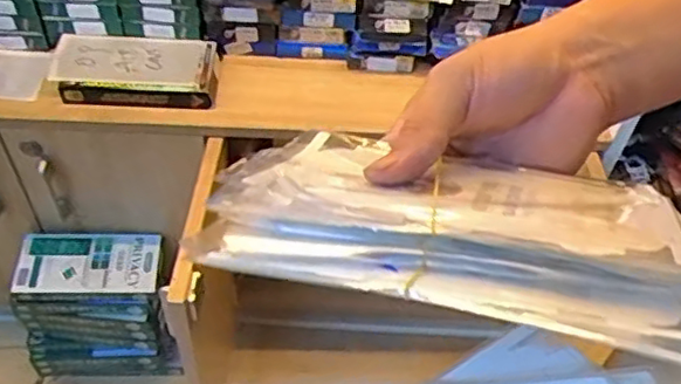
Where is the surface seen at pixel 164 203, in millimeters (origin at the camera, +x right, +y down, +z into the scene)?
(-240, 15, 994)

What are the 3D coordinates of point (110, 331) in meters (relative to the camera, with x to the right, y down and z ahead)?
(-0.322, 0.196, 1.021)

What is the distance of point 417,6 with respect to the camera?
2.786 feet

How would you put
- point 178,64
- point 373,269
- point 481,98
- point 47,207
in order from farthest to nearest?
point 47,207, point 178,64, point 481,98, point 373,269

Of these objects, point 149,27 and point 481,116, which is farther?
point 149,27

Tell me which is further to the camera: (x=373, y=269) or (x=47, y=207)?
(x=47, y=207)

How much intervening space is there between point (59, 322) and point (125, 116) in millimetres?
336

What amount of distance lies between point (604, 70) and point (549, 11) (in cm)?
52.0

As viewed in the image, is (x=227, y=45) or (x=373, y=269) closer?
(x=373, y=269)

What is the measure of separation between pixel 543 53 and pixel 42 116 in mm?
674

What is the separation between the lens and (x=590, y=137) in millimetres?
366

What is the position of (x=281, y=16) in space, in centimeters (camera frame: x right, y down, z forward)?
(-7.0, -20.7, 86.5)

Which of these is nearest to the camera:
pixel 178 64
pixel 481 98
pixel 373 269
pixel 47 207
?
pixel 373 269

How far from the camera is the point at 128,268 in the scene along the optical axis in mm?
973

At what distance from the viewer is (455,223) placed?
0.919ft

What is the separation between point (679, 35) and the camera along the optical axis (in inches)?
14.07

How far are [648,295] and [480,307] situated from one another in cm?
6.7

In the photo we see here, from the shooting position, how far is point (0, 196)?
957 millimetres

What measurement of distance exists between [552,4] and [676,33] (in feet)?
1.62

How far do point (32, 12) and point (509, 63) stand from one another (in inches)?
28.14

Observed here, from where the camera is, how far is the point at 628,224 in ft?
0.97

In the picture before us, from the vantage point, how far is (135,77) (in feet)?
2.81

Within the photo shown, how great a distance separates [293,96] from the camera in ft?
2.88
